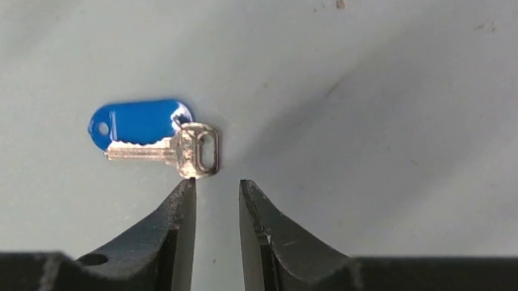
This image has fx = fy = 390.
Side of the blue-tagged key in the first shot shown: left.
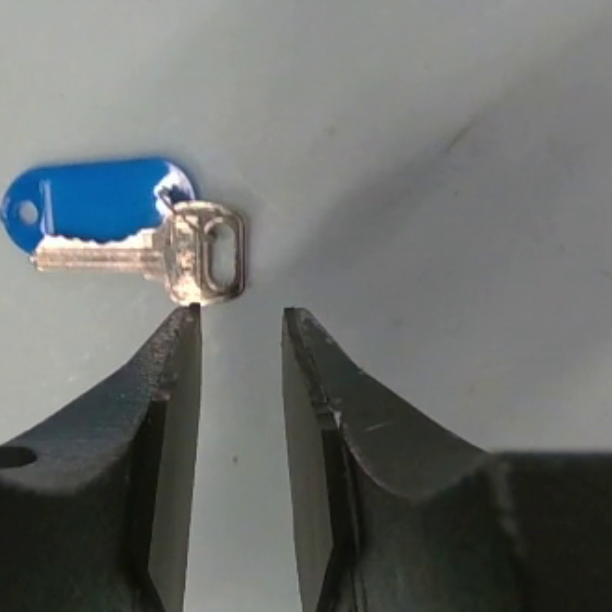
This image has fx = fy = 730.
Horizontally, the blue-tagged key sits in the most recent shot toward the left.
